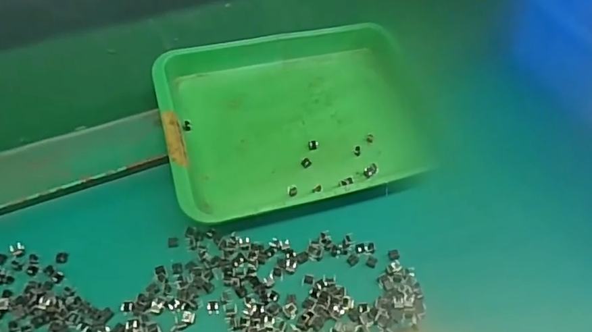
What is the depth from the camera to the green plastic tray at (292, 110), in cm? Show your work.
Edge pixels: (165, 142), (415, 92)
Real span across the view: about 20.6 cm
Span in pixels = sqrt((415 - 165)^2 + (142 - 92)^2) = 255 px
Focal length: about 480 px
Distance from the camera = focal length * real span / span in pixels = 480 * 20.6 / 255 = 38.8 cm
